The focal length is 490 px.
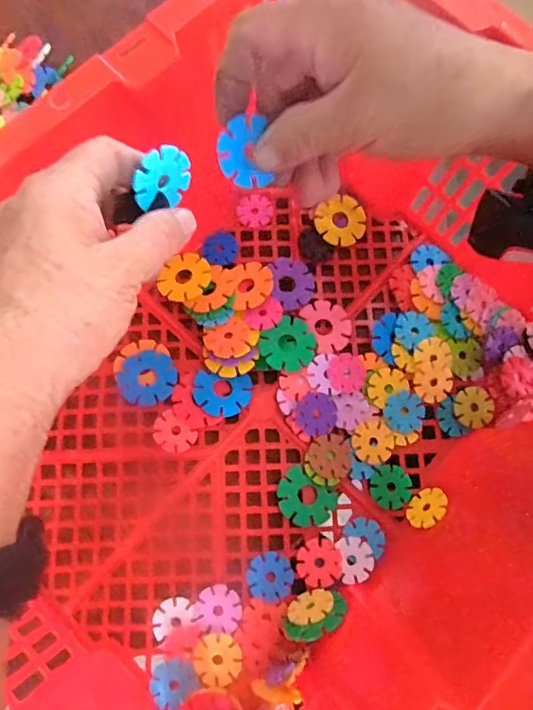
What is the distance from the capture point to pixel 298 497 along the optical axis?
1.158 ft

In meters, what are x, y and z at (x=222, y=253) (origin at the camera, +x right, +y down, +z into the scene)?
(-0.036, -0.083, 0.404)

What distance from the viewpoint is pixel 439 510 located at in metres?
0.338

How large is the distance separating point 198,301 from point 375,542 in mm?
222

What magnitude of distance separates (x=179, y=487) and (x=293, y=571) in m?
0.100

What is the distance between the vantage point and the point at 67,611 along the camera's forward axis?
334 millimetres

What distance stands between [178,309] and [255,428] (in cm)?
11.4

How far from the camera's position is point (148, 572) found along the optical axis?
13.56 inches

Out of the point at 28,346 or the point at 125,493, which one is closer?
the point at 28,346

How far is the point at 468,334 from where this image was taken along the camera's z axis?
385mm

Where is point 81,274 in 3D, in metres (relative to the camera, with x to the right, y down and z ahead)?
(-0.069, -0.030, 0.186)

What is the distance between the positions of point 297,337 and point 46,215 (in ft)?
0.730

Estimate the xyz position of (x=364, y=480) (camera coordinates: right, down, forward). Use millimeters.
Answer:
(72, 92, 361)

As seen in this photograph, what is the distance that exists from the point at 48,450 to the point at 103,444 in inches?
1.57

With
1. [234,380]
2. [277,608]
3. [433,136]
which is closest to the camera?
[433,136]

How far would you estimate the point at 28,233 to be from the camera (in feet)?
0.600

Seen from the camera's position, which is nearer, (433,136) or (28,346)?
(28,346)

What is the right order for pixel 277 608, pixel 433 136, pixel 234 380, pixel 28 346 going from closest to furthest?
pixel 28 346
pixel 433 136
pixel 277 608
pixel 234 380

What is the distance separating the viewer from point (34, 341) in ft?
0.573

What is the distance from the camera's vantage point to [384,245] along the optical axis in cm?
41.3

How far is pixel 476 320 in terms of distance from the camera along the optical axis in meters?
0.383

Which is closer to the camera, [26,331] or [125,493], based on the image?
[26,331]

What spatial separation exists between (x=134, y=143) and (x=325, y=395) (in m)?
0.210
